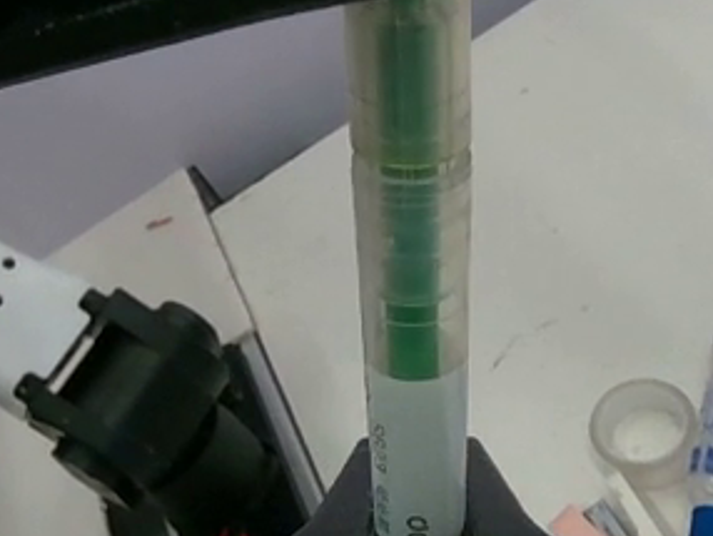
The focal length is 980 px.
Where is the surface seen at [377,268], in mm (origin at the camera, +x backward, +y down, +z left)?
(-87, 0, -2)

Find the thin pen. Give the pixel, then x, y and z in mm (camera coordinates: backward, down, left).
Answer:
(415, 330), at (-89, 6, -5)

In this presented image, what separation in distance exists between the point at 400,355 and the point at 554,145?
53.7cm

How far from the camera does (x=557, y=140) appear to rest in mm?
609

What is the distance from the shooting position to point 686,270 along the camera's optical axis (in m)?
0.505

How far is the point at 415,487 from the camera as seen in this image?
0.323ft

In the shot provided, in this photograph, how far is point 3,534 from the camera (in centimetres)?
60.8

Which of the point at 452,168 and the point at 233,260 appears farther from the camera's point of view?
the point at 233,260

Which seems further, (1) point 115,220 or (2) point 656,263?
(1) point 115,220

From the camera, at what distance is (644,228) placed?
0.535 metres

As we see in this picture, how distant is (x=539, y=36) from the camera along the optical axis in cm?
68.2

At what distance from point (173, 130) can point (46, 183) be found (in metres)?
0.098

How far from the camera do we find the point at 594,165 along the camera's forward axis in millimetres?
582

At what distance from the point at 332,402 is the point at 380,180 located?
19.14 inches

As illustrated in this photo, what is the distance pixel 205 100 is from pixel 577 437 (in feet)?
1.291

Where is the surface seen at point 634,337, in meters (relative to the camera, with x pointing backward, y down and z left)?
(-0.494, 0.036, -0.143)

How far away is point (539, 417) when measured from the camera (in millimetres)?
490

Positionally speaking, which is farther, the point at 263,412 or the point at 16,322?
the point at 263,412
